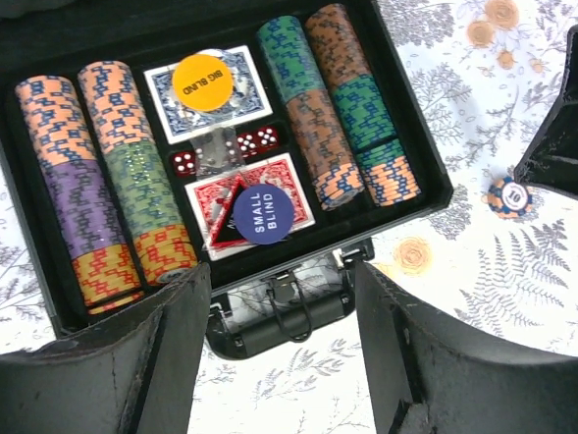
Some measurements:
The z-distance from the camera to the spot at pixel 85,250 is 269 mm.
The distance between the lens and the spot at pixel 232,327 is 322 mm.
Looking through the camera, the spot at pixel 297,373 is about 327 mm away.
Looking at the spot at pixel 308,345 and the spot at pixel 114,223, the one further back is the spot at pixel 308,345.
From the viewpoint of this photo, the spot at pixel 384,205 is 320 mm away.
